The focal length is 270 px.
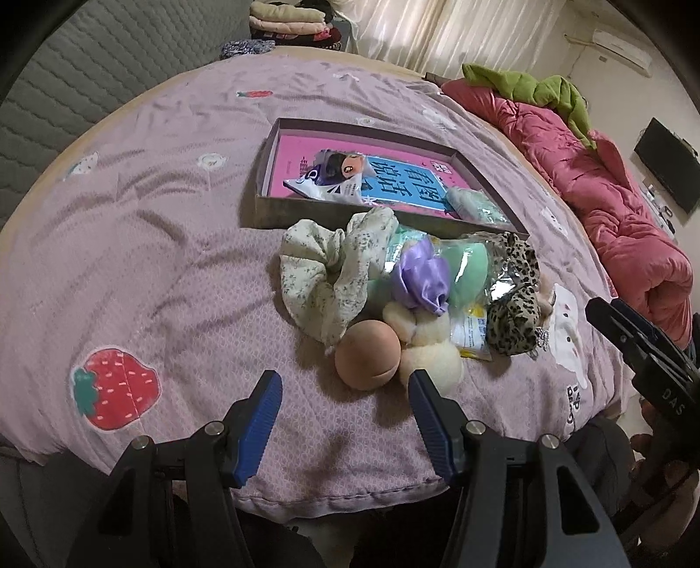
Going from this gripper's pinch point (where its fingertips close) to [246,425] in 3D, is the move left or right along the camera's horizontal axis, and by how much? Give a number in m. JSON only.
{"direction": "left", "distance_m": 0.032}

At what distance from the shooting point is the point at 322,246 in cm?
19.0

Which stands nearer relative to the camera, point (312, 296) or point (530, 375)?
point (312, 296)

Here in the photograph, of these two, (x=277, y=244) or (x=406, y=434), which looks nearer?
(x=406, y=434)

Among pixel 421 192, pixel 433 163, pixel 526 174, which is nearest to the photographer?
pixel 421 192

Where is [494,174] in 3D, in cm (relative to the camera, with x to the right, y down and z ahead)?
(28.0, -25.0, 41.2)

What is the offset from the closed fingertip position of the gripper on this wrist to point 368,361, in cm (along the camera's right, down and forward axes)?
(1.2, -0.4, 1.7)

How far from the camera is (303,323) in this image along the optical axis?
0.588 feet

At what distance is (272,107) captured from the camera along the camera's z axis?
1.222 ft

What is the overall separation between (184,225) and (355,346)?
165 mm

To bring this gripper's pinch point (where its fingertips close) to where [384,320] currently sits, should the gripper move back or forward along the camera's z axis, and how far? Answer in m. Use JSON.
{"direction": "forward", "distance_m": 0.032}

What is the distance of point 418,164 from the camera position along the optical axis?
36.0cm

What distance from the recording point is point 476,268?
18.5 cm

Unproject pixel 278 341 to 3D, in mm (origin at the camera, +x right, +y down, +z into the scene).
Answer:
(-45, 23, 169)

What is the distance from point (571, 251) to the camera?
35.5 cm

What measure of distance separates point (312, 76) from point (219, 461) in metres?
0.79

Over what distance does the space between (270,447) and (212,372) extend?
5.7 centimetres

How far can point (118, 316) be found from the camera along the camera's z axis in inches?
5.62

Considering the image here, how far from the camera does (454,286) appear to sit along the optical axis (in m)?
0.19

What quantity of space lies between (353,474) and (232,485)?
11.4 centimetres

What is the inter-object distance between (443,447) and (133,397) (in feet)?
0.57

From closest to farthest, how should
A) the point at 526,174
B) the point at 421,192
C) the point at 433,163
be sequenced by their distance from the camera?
the point at 421,192
the point at 433,163
the point at 526,174

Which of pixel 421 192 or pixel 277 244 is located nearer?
pixel 277 244

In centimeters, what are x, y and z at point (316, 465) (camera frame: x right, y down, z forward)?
(-1.9, 9.7, 14.2)

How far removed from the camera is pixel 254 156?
28.2cm

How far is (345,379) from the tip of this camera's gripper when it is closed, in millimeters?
29

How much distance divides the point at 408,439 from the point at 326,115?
49.3cm
